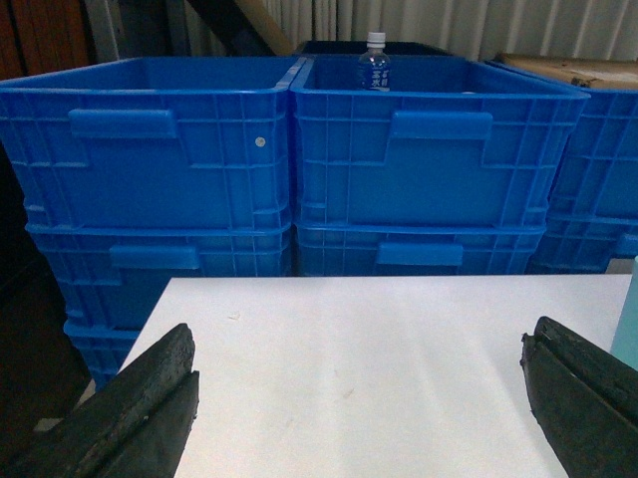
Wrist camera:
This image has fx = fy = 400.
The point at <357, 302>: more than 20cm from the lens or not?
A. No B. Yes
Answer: B.
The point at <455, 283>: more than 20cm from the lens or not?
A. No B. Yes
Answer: B.
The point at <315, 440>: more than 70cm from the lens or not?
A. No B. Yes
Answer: A.
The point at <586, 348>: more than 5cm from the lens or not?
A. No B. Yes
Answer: B.
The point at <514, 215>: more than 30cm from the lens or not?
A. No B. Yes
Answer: B.
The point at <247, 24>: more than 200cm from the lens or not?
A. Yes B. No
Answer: B.
